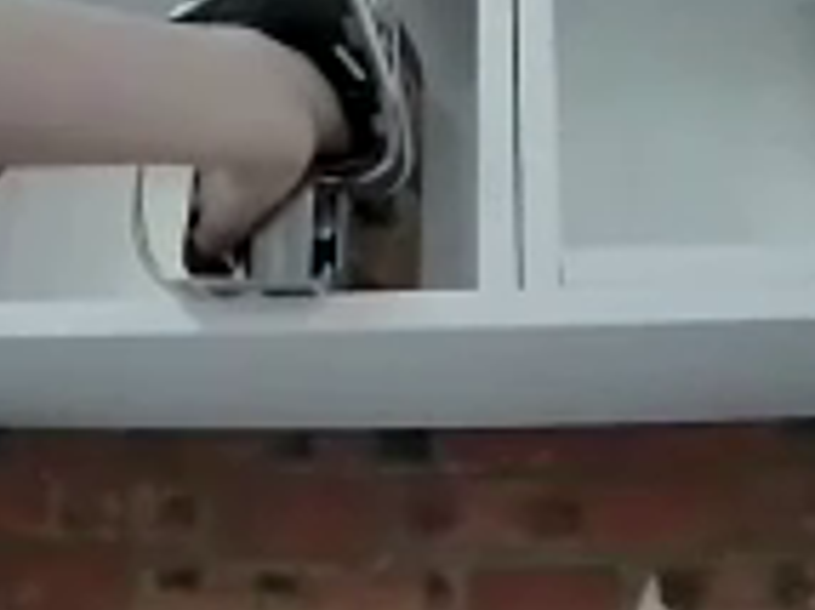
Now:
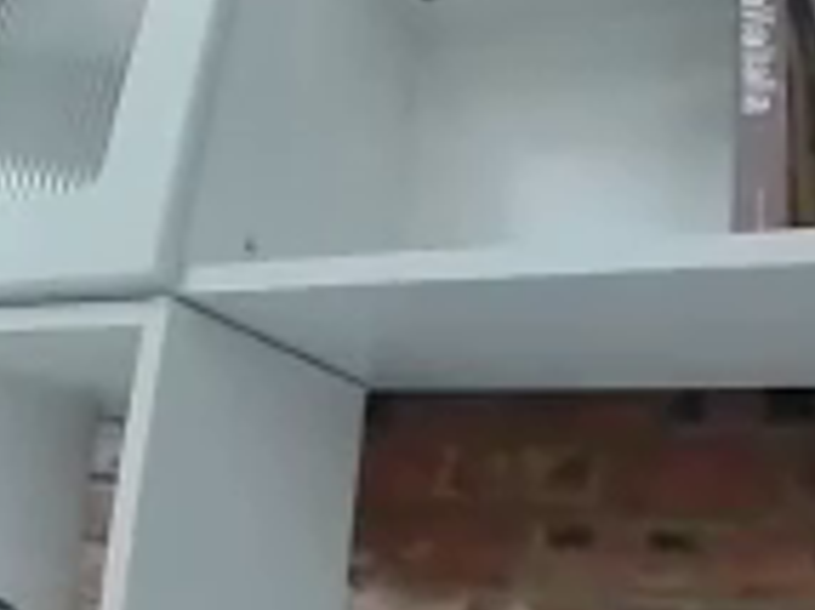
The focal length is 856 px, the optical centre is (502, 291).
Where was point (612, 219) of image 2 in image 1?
hidden
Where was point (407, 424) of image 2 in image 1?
[11, 460]
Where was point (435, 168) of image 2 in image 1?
[49, 187]
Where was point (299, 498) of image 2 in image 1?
out of view
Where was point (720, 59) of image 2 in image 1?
hidden
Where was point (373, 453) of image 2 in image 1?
out of view
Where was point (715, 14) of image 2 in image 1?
hidden
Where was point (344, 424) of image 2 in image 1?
out of view
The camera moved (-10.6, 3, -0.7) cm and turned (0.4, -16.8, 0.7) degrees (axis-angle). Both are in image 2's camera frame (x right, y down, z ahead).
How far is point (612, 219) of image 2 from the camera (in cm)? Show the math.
Match in image 1: hidden, so can't triangulate
Depth ~ 64.9 cm
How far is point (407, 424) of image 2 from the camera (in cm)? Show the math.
Match in image 1: (11, 460)
Lens distortion: too large to triangulate
Depth ~ 71.2 cm
